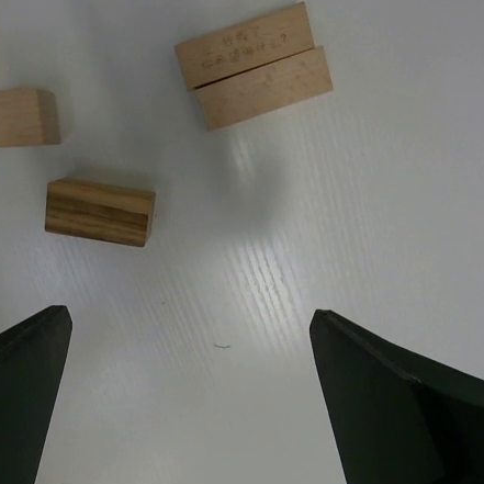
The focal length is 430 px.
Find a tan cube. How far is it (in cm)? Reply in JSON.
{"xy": [24, 120], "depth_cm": 23.6}
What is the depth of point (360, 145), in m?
0.263
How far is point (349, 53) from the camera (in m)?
0.250
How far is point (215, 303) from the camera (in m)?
0.292
